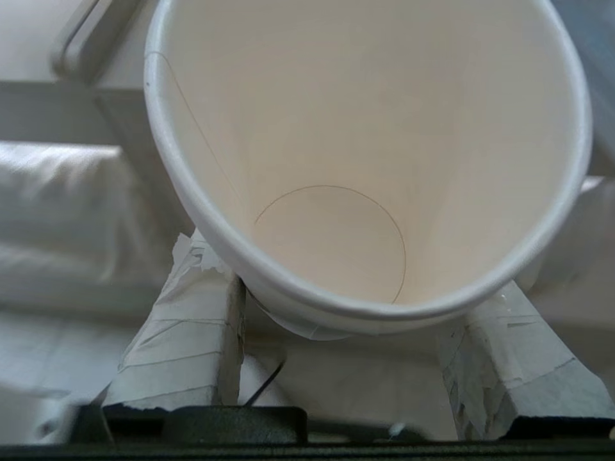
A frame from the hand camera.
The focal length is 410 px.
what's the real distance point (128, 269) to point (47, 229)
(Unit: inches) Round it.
7
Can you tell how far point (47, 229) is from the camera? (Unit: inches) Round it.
32
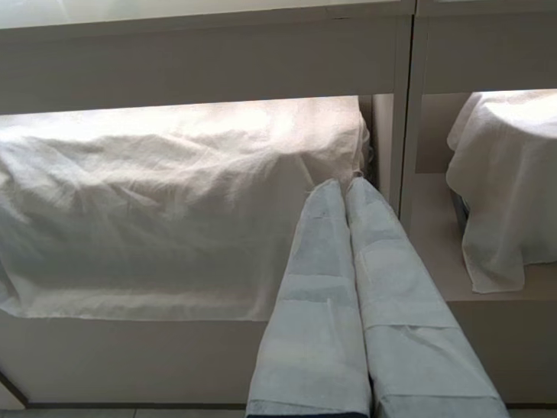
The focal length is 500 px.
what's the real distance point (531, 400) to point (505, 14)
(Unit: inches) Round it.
35
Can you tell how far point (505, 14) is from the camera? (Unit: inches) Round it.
19
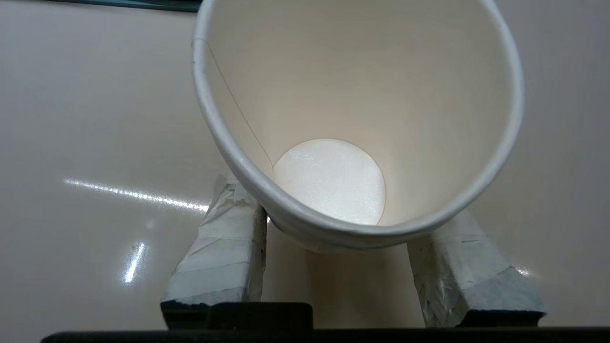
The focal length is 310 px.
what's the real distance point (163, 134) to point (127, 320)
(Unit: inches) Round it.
4
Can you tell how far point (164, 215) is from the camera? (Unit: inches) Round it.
6
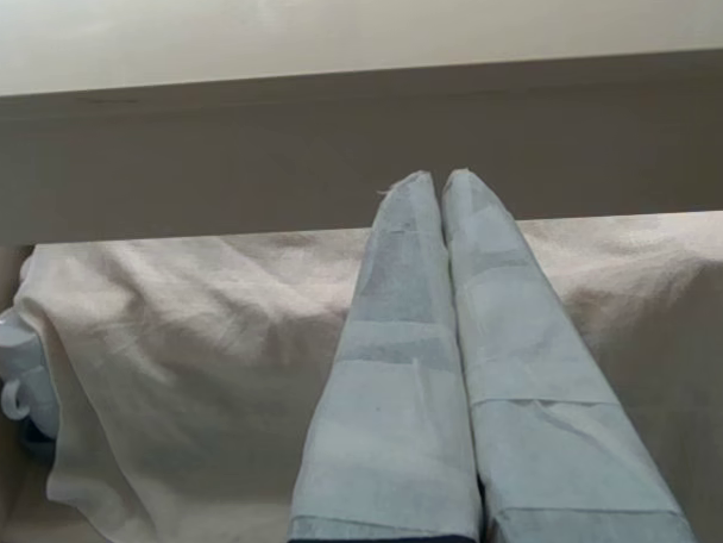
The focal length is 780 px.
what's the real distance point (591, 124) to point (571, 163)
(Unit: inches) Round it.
1
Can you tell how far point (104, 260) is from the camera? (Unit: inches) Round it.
29
